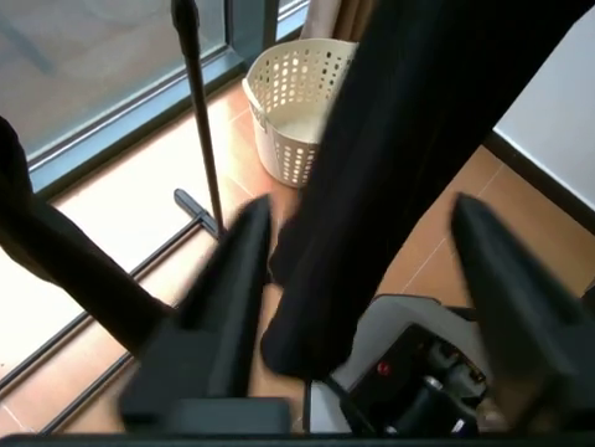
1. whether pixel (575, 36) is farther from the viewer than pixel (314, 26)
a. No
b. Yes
a. No
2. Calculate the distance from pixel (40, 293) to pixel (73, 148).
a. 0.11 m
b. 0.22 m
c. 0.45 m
c. 0.45 m
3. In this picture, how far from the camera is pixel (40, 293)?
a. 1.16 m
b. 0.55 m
a. 1.16 m
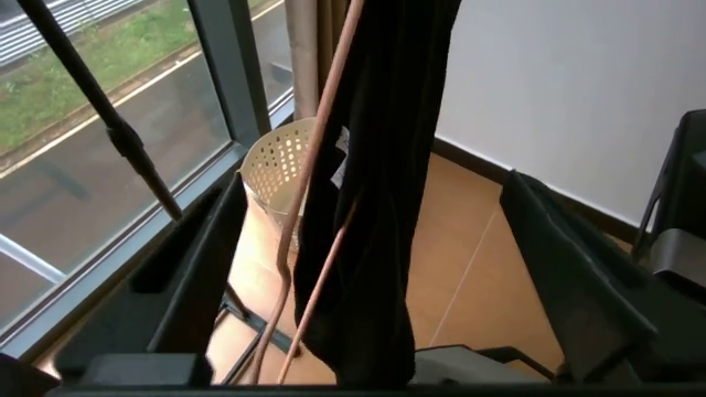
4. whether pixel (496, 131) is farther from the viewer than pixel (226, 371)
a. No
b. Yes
b. Yes
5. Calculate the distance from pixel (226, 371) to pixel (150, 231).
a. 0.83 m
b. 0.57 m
b. 0.57 m
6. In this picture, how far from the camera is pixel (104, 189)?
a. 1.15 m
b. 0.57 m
a. 1.15 m
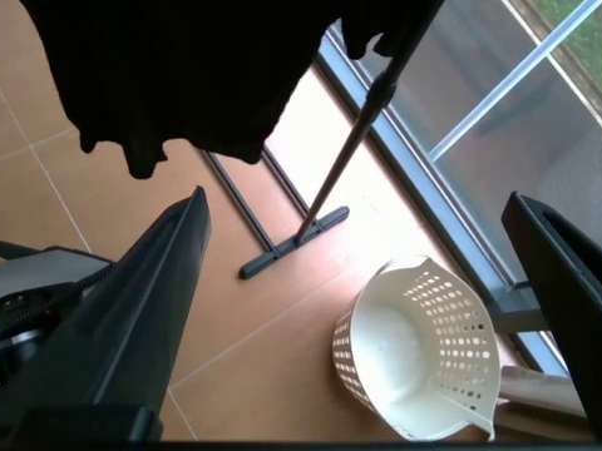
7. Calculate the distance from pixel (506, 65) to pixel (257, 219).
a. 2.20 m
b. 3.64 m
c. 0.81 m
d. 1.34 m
c. 0.81 m
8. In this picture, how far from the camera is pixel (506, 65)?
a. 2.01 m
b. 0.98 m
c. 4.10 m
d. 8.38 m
b. 0.98 m
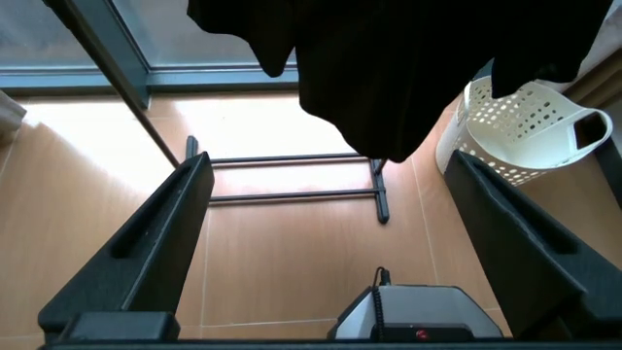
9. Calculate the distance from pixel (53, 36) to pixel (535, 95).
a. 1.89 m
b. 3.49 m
a. 1.89 m
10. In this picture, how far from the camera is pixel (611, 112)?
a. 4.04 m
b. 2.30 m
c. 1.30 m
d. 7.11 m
c. 1.30 m
